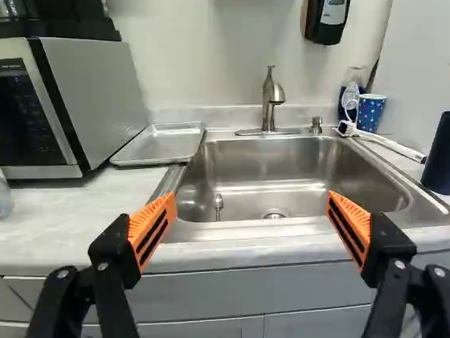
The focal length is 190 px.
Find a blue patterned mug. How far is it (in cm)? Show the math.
Pixel: (371, 104)
Opposite edges: (358, 129), (368, 93)
Size in the image = √((368 - 358)² + (129 - 93)²) = 37 px
Physical size ≈ 13.0 cm
Depth = focal length · physical size / size in the image = 190 · 13.0 / 37 = 66.8 cm
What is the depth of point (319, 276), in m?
0.344
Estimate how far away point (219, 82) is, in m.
0.775
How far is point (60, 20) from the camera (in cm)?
40.9
